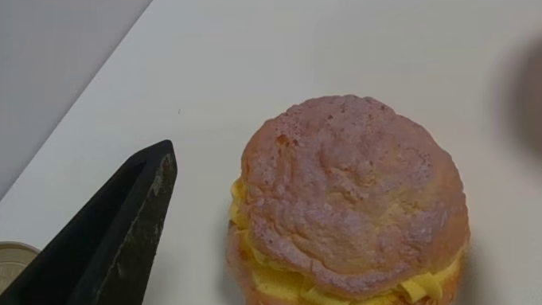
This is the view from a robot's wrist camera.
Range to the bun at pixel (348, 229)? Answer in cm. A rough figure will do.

13cm

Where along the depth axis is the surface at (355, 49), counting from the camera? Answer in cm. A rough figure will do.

22cm

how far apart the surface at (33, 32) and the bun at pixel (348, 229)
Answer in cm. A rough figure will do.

17cm

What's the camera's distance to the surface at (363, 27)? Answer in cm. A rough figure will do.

22cm

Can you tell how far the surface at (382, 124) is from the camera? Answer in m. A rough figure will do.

0.13m

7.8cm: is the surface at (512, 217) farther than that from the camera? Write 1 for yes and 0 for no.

1

